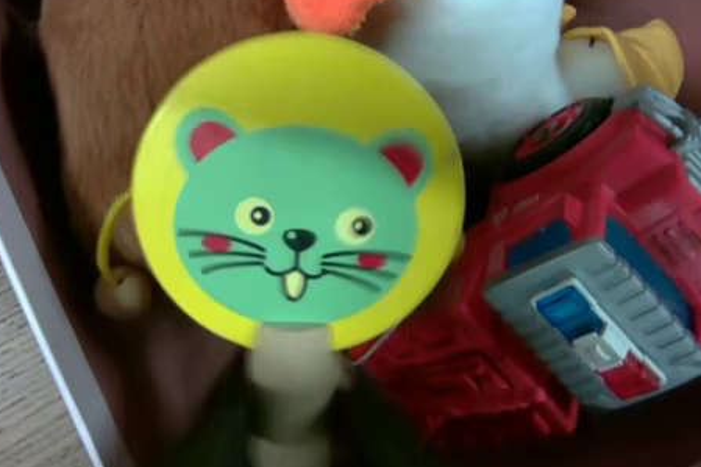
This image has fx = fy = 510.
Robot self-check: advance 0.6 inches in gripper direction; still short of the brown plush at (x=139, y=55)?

Yes

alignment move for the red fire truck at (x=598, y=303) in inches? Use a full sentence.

To center the red fire truck at (x=598, y=303) on the tool axis, the gripper moves 2.5 inches to the right and 0.3 inches up.

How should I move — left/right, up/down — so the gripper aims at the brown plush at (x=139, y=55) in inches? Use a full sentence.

To line the gripper up with the brown plush at (x=139, y=55), it should move 1.2 inches to the left and 2.2 inches up.

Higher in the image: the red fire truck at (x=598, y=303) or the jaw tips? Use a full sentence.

The red fire truck at (x=598, y=303) is higher in the image.

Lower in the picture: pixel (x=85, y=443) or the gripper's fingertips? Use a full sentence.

Pixel (x=85, y=443) is lower in the picture.

